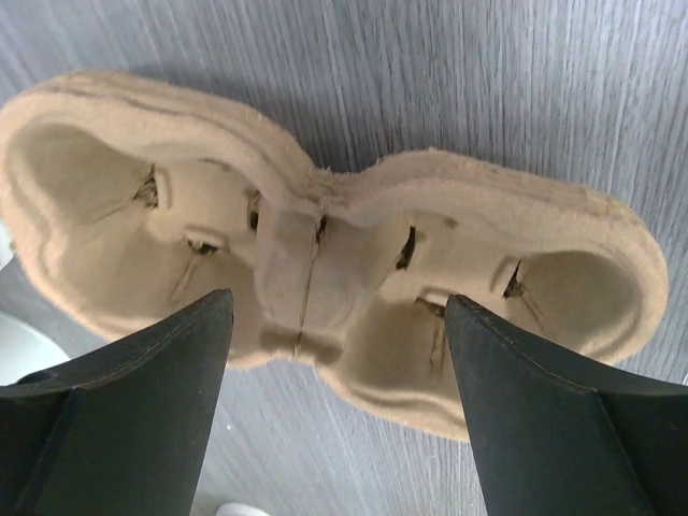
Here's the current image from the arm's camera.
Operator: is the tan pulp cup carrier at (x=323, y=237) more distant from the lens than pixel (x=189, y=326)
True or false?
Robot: true
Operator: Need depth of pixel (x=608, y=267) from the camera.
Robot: It's roughly 0.121 m from the lens.
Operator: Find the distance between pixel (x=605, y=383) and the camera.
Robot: It's 0.073 m away.
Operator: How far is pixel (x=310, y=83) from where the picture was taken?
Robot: Around 0.158 m.
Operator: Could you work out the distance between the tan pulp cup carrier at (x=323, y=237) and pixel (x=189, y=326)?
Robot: Just about 0.047 m.
